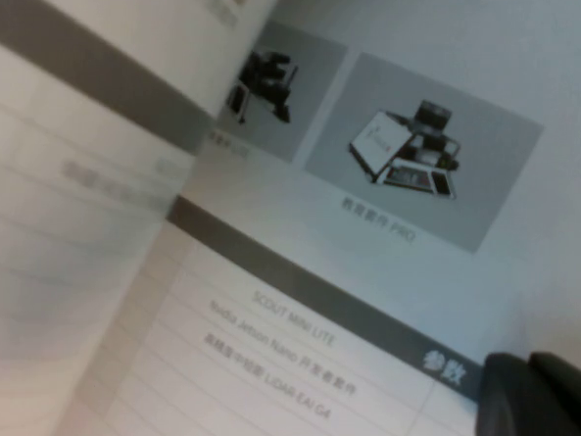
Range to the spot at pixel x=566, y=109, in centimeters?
12.2 centimeters
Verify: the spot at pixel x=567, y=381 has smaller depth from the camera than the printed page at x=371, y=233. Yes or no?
yes
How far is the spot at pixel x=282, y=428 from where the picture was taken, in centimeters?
13.3 centimeters
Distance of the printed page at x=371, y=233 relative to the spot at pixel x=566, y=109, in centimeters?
4.7 centimeters
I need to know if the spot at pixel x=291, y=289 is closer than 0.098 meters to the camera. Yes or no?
no
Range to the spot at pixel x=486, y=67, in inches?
5.0 inches
